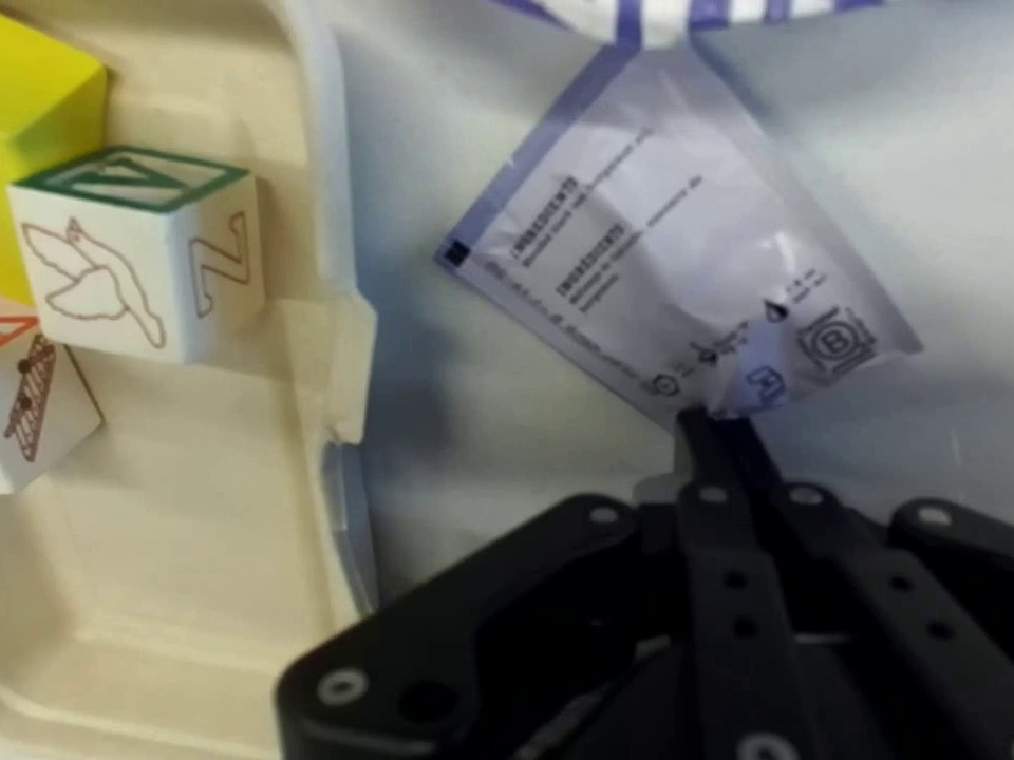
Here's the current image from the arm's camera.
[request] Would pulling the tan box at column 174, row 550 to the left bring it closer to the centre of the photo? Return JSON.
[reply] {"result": "no"}
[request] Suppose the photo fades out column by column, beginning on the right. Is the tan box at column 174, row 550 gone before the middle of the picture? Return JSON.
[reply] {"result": "no"}
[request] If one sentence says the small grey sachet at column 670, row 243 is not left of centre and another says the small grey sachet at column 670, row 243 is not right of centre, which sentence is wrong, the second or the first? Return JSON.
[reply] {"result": "the second"}
